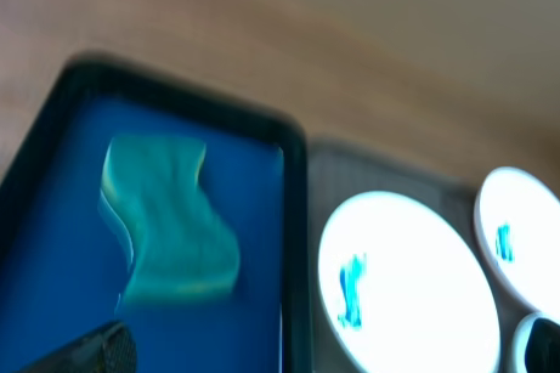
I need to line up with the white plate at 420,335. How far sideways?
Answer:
7.7cm right
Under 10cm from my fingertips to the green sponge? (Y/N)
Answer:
N
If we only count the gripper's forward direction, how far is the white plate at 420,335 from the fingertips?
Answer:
17.9cm
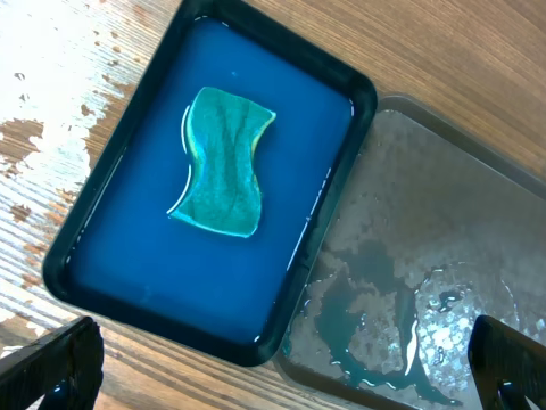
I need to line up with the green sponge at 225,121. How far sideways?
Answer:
4.9cm left
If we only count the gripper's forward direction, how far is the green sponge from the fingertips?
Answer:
23.0cm
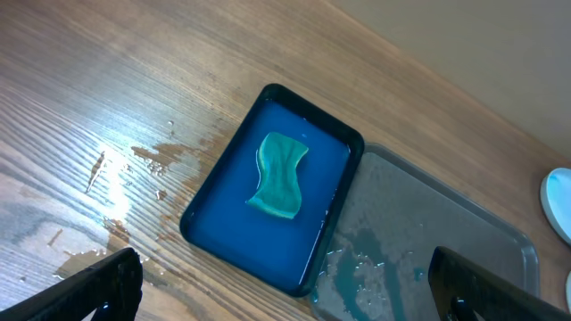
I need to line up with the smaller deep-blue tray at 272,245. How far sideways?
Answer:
1.8cm left
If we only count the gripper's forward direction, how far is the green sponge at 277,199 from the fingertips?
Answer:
26.0cm
